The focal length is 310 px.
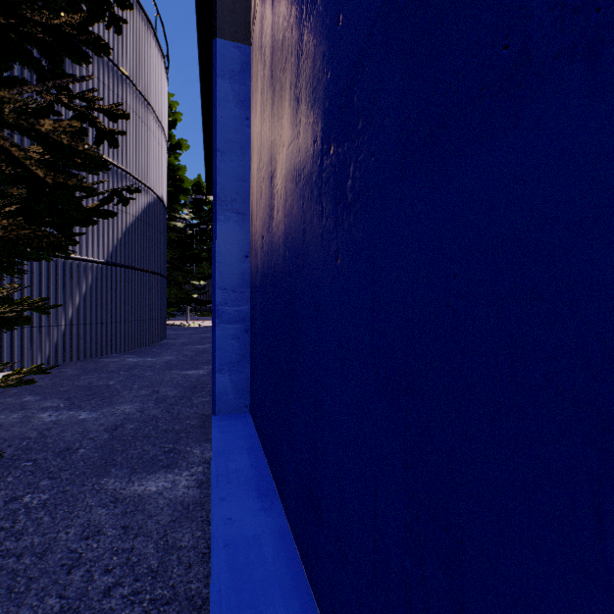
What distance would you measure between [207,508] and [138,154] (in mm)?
12154

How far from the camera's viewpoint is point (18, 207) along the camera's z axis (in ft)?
4.33

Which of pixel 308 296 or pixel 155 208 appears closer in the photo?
pixel 308 296

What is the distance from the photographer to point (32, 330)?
7555 millimetres

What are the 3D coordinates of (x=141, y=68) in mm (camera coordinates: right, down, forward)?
(-5866, -8471, 11154)

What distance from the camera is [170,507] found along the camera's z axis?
2.35m

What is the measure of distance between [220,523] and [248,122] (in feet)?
15.0

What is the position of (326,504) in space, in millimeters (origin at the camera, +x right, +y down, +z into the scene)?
(86, 893, 1414)

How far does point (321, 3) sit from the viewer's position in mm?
1511

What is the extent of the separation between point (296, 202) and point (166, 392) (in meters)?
4.75

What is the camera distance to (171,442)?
3462mm

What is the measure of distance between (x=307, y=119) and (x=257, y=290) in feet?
7.04

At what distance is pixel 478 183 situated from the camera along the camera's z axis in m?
0.61

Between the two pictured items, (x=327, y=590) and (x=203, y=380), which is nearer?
(x=327, y=590)

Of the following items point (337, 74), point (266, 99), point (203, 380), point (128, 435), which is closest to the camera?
point (337, 74)

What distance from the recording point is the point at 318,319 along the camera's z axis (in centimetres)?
153

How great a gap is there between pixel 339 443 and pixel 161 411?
4022 millimetres

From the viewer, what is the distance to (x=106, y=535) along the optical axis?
206 centimetres

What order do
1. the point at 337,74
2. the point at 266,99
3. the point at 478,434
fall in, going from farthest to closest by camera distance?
the point at 266,99 > the point at 337,74 > the point at 478,434

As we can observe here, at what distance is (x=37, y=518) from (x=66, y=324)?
24.9 feet

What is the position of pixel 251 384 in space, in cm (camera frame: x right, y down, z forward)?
(-73, 103, 412)

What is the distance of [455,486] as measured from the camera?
664mm
